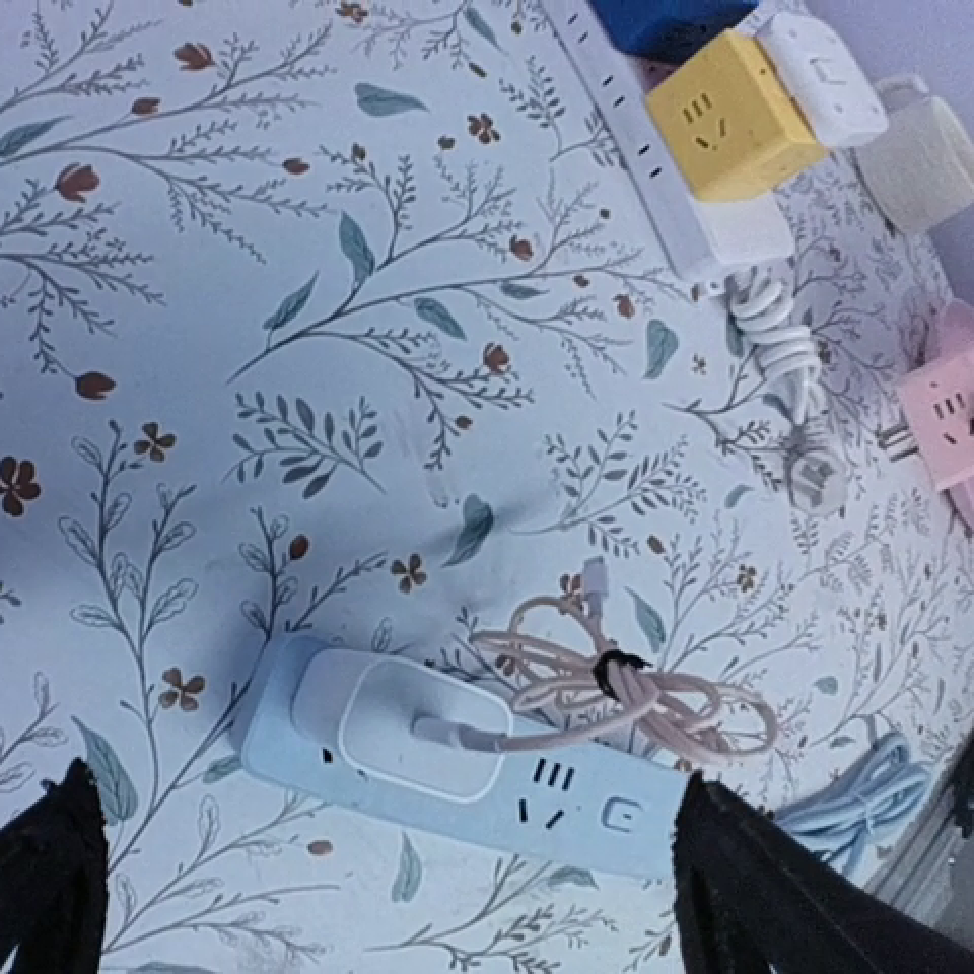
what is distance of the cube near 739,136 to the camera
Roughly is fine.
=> 0.24 m
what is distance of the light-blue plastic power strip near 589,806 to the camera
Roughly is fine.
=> 0.21 m
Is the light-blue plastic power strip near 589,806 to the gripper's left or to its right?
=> Right
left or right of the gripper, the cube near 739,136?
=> Right
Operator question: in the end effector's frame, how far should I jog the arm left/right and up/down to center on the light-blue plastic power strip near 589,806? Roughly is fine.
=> Right: 0.07 m, down: 0.10 m
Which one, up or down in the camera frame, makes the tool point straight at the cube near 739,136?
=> Up
